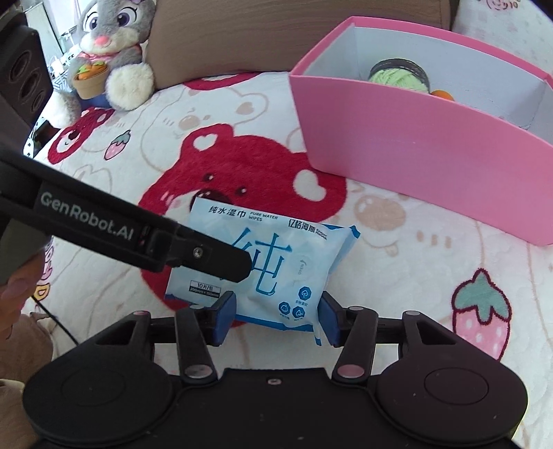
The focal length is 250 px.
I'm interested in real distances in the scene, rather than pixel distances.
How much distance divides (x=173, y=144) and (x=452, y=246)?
1.231ft

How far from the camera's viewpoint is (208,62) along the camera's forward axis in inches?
15.77

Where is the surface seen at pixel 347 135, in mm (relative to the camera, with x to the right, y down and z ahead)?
(61, -86, 194)

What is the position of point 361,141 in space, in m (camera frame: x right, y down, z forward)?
(0.071, -0.080, 0.191)

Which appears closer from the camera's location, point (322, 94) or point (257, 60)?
point (322, 94)

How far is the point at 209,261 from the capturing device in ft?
0.378

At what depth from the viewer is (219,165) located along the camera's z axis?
0.295 metres

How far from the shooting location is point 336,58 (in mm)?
228

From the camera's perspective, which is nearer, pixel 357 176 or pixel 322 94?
pixel 322 94

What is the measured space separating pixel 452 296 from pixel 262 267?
0.151m

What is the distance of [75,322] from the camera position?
21.9 cm

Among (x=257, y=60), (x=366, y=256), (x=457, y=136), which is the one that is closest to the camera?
(x=457, y=136)

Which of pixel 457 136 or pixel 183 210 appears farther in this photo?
pixel 183 210

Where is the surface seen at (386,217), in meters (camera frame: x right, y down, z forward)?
(0.101, -0.020, 0.214)

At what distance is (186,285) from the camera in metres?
0.164

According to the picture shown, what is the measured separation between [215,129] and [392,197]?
0.834ft

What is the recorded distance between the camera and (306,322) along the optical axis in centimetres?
13.6

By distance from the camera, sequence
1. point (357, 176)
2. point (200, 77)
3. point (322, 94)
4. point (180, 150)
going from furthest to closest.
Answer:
point (200, 77)
point (180, 150)
point (357, 176)
point (322, 94)

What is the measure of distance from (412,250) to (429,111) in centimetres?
11.3

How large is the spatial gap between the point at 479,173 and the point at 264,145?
23.0 cm

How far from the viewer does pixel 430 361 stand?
53mm

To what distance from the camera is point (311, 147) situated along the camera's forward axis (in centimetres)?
23.1

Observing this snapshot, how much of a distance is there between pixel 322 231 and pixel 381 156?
0.102 metres
